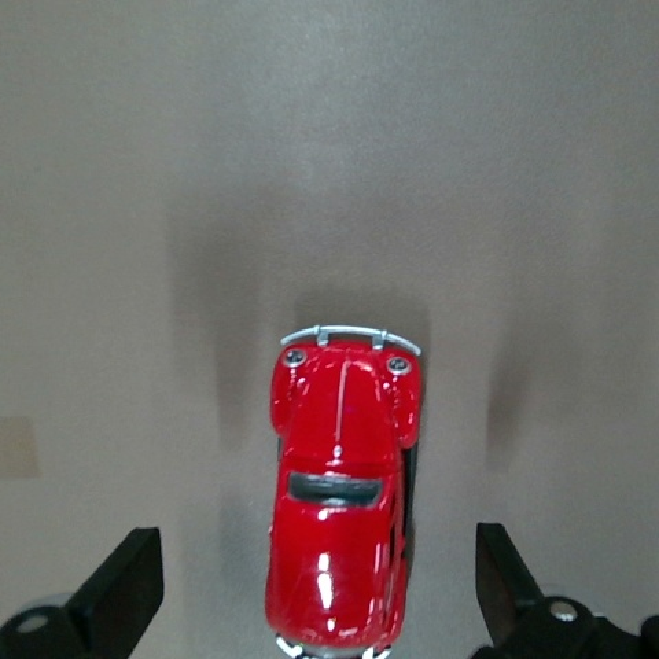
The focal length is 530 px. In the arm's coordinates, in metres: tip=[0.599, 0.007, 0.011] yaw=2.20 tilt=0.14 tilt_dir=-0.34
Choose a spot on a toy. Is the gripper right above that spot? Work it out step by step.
Toy: pixel (346, 391)
Where the gripper would land: (322, 536)
Offset right in the image ~ 0.009 m
Offset up in the image ~ 0.048 m
Image right, in the arm's axes = (cos(yaw), sin(yaw)) = (cos(2.20), sin(2.20)) = (-0.589, 0.808)
Image up, in the arm's axes = (-sin(yaw), cos(yaw)) = (-0.808, -0.589)
Move = offset right * image right + offset up * image up = 0.009 * (-0.589, 0.808) + 0.048 * (-0.808, -0.589) = (-0.044, -0.021) m
Goal = tip + move = (0.599, 0.007) + (-0.044, -0.021) = (0.555, -0.014) m
Distance to move = sqrt((-0.044)**2 + (-0.021)**2) = 0.049 m
Lined up (within 0.02 m)? 0.049 >= 0.02, so no
